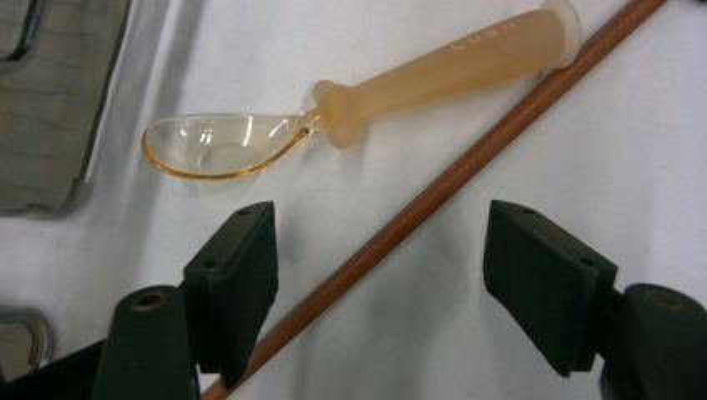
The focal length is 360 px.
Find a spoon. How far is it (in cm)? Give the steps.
Position in the image: (202, 145)
Edges: (154, 164), (579, 33)
Span in pixels = √((579 − 154)² + (164 − 33)²) = 445 px
Actual span ≈ 14.6 cm
Depth = focal length × actual span / span in pixels = 360 × 14.6 / 445 = 11.8 cm
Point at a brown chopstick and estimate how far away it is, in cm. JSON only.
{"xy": [384, 237], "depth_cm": 11.5}
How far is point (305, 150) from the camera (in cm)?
11.8
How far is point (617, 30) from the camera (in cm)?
12.2
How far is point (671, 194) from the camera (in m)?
0.118
